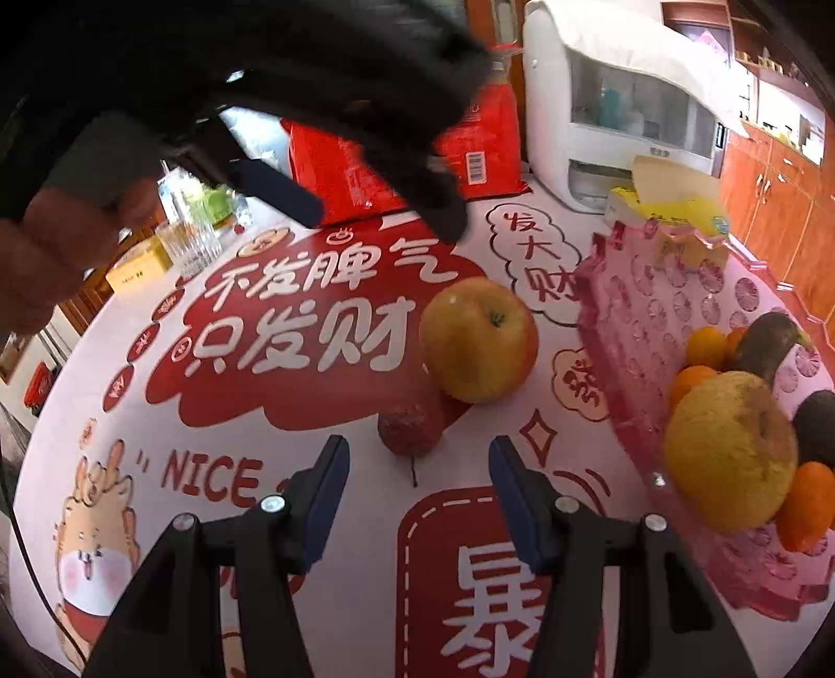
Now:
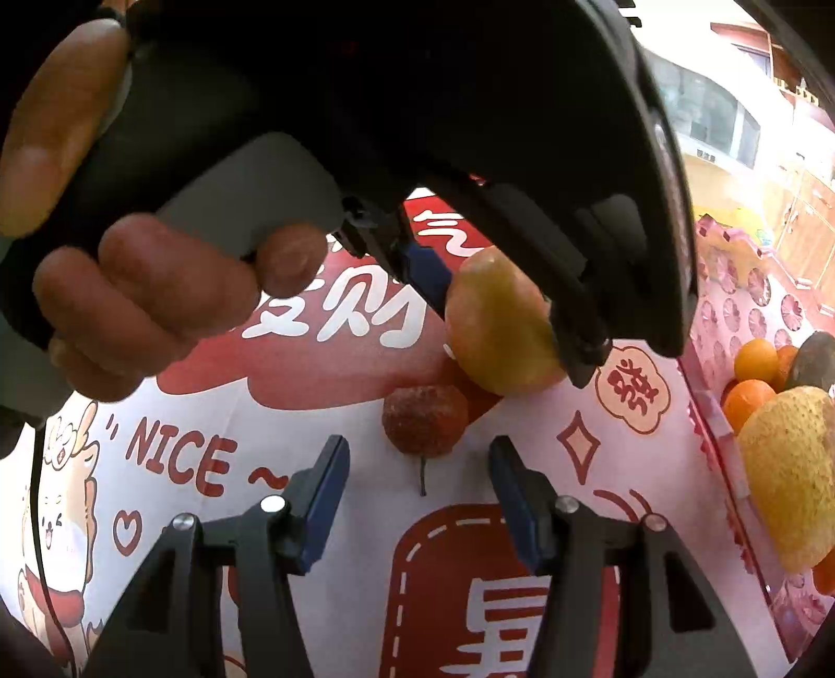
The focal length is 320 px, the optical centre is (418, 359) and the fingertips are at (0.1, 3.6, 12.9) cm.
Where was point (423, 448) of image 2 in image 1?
[412, 450]
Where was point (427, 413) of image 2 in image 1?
[412, 423]
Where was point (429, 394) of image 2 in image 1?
[414, 408]
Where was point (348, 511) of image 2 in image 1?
[349, 511]
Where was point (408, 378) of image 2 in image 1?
[395, 395]
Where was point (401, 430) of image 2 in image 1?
[393, 437]
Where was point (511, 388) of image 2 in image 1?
[480, 396]
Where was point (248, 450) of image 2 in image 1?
[273, 466]
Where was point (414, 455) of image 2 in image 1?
[405, 456]
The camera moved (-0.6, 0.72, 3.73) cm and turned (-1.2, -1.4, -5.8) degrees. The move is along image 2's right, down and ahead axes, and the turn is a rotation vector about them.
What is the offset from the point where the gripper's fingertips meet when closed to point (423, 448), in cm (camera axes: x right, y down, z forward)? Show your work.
In image 1: (412, 450)
Lens distortion: too large to triangulate
Estimated depth ≈ 11.3 cm
Right of the camera = (x - centre x) · depth / focal length = (423 - 418) · 11.3 / 320 = 0.2 cm
Down from the camera = (y - centre y) · depth / focal length = (448 - 359) · 11.3 / 320 = 3.1 cm
Offset = (right, down, depth) - fingertips = (0.2, 3.1, 11.3) - (0.1, 3.6, 12.9) = (0.1, -0.5, -1.6) cm
Between the fingers? yes
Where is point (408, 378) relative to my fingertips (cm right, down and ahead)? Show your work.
In image 1: (395, 395)
Lens distortion: small
With the camera's turn undone = (395, 395) rotated by (1.2, 1.4, 5.8) degrees = (400, 386)
Shift in x = 400 - 408 = -8 px, too small to triangulate
Estimated depth ≈ 15.6 cm
Right of the camera = (x - centre x) · depth / focal length = (408 - 418) · 15.6 / 320 = -0.5 cm
Down from the camera = (y - centre y) · depth / focal length = (378 - 359) · 15.6 / 320 = 0.9 cm
Offset = (right, down, depth) - fingertips = (-0.5, 0.9, 15.6) - (0.1, 3.6, 12.9) = (-0.6, -2.7, 2.7) cm
Between the fingers? no
